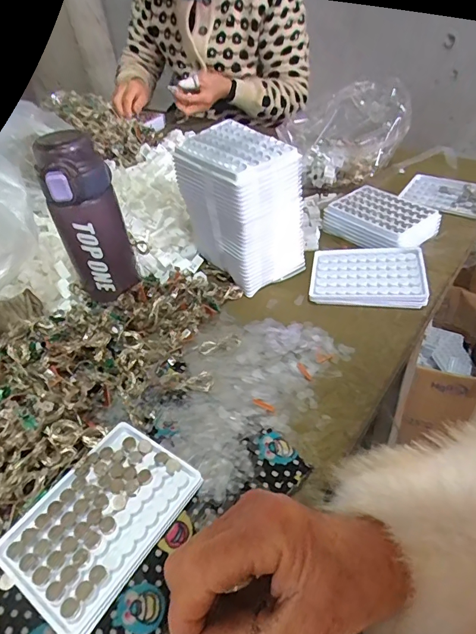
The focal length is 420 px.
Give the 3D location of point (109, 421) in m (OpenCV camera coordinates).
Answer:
(-0.121, 0.098, 0.390)

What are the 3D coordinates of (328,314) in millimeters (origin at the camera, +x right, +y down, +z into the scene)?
(104, -2, 481)

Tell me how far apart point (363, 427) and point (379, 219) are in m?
0.300

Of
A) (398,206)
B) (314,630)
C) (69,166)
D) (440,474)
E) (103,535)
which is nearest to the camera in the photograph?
(314,630)

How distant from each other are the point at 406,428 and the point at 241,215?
811mm

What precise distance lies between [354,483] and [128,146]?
74.2 cm

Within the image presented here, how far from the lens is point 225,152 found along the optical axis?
0.450 metres

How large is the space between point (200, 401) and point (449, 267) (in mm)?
345

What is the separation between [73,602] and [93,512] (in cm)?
5.7

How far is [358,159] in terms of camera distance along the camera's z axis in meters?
0.669

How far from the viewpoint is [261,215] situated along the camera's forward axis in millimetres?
463

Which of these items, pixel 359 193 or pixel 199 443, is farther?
pixel 359 193

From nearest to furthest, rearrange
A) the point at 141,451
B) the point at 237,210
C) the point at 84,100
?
the point at 141,451 → the point at 237,210 → the point at 84,100

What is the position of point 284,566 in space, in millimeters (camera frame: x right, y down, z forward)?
(21, 114, 191)

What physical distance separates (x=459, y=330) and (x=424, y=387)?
287mm

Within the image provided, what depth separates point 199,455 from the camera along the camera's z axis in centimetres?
35.1

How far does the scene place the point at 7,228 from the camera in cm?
38.8

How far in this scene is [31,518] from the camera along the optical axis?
31.2cm

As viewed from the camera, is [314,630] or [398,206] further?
[398,206]

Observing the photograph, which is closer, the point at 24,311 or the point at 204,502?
the point at 204,502

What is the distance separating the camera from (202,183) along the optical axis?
472 millimetres

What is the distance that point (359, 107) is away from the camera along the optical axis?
0.763 meters

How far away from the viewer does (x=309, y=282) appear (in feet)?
1.689
